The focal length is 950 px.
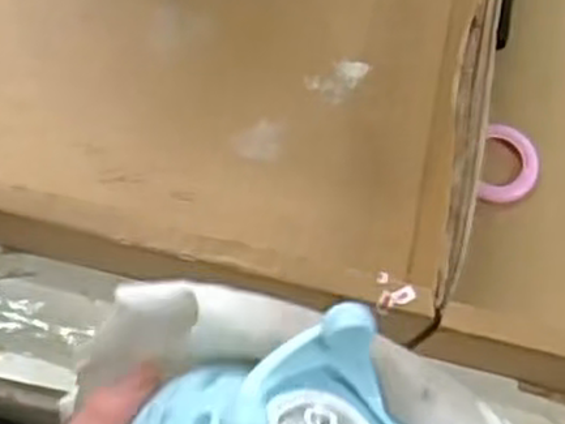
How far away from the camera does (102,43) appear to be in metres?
0.44

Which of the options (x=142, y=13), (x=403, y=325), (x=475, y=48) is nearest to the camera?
(x=403, y=325)

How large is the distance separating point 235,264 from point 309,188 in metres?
0.08

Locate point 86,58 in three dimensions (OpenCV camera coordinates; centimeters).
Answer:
(-9.2, -7.2, 43.8)

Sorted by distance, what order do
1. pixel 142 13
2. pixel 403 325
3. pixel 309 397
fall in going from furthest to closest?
pixel 142 13 > pixel 403 325 > pixel 309 397

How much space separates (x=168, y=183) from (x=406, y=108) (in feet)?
0.38

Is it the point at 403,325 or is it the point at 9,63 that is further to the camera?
the point at 9,63

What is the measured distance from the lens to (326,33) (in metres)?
0.45

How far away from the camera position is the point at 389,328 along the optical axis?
0.36 meters

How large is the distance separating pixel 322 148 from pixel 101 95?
10.5cm

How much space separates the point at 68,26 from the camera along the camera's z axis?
443 millimetres

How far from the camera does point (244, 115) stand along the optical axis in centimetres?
43.5

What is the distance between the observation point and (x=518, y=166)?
43.1 centimetres

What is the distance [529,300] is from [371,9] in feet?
0.51

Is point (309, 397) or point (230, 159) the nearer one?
point (309, 397)

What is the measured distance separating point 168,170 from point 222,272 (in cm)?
8.1

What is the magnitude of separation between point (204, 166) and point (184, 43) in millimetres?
63

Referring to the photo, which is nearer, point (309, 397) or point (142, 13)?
point (309, 397)

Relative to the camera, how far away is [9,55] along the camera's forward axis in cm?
43.5

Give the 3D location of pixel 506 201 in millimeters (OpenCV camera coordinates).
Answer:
(99, -5, 428)

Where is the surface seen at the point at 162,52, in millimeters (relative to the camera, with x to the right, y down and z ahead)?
(-56, -75, 442)

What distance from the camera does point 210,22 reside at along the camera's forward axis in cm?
44.8

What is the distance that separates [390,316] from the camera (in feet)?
1.18
